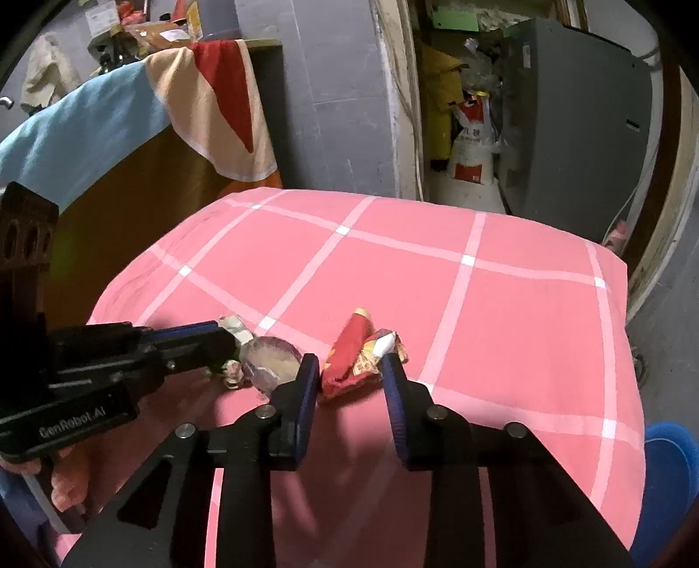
### How far off is the red snack packet at column 350, row 354 from whoever took this picture?
0.119m.

### which of the surface at column 428, row 312 and the brown headboard at column 131, row 184 does the camera see from farther away
The brown headboard at column 131, row 184.

### Guess how far the surface at column 268, row 176 is from the lens.
0.448m.

### What distance separates the surface at column 532, row 191 from the camera?
0.700m.

### What's the distance to the surface at column 484, row 261 from the camera position?
0.175m.

### Could you check which is nearer to the camera, the surface at column 176, row 342 or the surface at column 373, row 510?
The surface at column 373, row 510.

### From the viewpoint of this shot, is the surface at column 365, row 244 under 0.11m away? (Y/N)
N.

